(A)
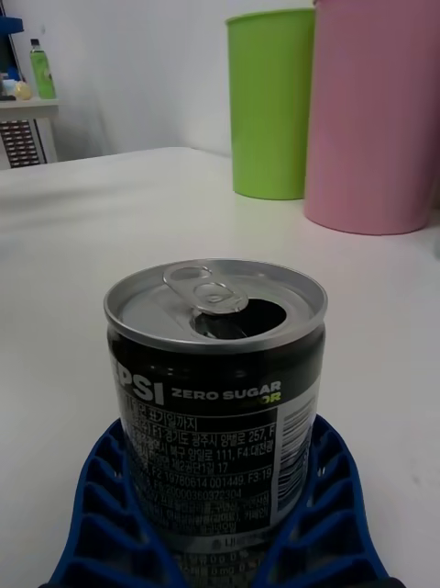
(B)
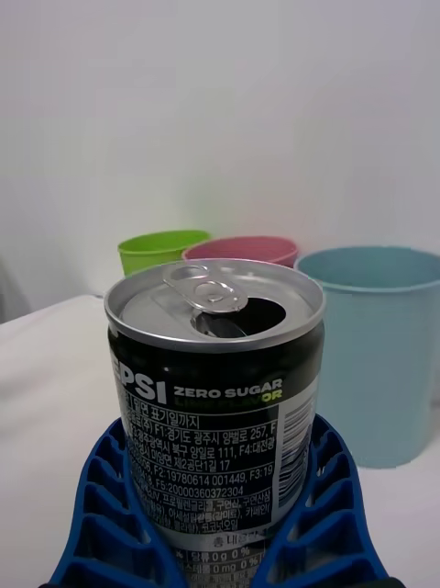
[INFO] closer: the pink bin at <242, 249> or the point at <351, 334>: the point at <351, 334>
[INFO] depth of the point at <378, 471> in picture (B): 15.7 inches
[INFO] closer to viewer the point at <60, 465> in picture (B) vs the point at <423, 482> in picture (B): the point at <423, 482> in picture (B)
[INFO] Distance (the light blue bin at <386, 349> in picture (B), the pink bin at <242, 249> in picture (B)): 11.6 inches
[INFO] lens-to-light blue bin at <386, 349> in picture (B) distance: 14.0 inches
